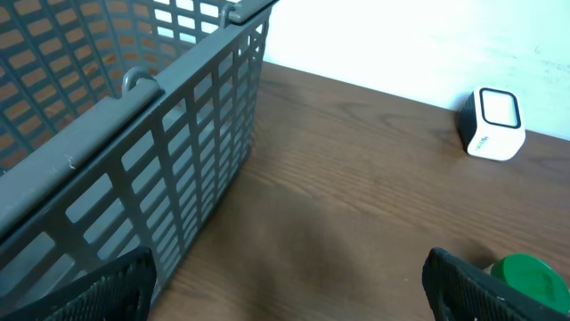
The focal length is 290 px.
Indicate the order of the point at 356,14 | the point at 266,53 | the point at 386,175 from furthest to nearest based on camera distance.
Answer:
the point at 266,53
the point at 356,14
the point at 386,175

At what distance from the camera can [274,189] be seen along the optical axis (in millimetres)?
446

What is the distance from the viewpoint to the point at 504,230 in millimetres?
441

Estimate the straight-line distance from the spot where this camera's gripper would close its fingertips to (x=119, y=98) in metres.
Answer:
0.100

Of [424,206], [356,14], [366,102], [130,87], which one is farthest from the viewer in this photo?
[366,102]

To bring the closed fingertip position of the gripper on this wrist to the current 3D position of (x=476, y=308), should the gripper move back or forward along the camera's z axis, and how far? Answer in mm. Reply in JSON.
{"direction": "back", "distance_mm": 25}

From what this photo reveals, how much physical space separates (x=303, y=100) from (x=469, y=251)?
0.397 meters

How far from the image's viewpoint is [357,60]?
2.080ft

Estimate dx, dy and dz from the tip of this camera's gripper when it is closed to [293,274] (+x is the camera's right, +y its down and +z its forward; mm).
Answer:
(8, 108, 267)

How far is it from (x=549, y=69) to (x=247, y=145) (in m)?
0.582

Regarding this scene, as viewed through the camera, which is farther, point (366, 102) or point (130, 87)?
point (366, 102)

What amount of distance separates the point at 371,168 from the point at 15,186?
0.467m

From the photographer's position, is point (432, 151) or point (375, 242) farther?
point (432, 151)

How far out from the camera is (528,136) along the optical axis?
609 mm

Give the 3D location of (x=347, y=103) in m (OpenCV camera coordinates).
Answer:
(0.128, -0.122, 0.617)

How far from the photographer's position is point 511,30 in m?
0.514

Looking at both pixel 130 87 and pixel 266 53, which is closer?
pixel 130 87

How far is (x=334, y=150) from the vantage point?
0.518 meters

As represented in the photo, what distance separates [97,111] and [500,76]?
2.267 feet

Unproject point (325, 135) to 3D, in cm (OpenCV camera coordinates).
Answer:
(7.1, -4.9, 54.3)

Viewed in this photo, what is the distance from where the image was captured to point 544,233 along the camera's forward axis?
1.465 ft

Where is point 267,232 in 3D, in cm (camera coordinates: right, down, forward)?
(-2.7, 9.8, 39.7)

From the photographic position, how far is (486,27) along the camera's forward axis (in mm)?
520

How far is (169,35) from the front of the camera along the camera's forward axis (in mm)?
409

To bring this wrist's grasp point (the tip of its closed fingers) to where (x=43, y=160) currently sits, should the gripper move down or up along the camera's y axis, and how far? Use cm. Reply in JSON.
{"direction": "up", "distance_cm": 3.4}

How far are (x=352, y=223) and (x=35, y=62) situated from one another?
1.482 ft

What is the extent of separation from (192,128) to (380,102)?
51.2cm
